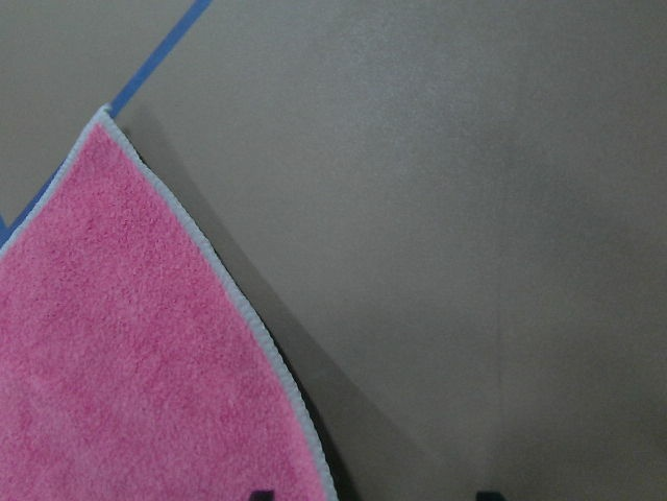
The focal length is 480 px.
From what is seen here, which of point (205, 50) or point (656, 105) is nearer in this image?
point (656, 105)

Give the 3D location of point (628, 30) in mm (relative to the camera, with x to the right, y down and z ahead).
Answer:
(104, -76, 168)

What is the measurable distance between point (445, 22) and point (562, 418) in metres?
0.156

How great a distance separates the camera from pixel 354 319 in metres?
0.186

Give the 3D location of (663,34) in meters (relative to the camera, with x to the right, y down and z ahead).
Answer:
(0.112, -0.073, 0.163)

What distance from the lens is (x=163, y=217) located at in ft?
0.771

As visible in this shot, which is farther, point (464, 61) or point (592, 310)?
point (464, 61)

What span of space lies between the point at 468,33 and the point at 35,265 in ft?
0.824

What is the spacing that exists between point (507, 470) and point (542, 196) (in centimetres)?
9.2

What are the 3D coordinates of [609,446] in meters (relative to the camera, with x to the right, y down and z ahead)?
(0.083, 0.059, 0.144)

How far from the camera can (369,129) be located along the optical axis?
0.662 feet

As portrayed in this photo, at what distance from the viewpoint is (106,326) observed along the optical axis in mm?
233

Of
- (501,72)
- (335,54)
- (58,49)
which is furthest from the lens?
(58,49)

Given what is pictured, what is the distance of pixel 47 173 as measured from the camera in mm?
286

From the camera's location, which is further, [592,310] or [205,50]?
[205,50]

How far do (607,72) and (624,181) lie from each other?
1.60 inches

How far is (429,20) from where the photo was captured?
20.1 cm

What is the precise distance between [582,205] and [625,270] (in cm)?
2.5

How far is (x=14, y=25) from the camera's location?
13.28 inches

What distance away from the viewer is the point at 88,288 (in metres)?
0.246

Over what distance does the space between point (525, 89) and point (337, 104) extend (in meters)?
0.077

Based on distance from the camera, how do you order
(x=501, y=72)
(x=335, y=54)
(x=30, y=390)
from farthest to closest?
(x=30, y=390) → (x=335, y=54) → (x=501, y=72)

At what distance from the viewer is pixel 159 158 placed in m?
0.249
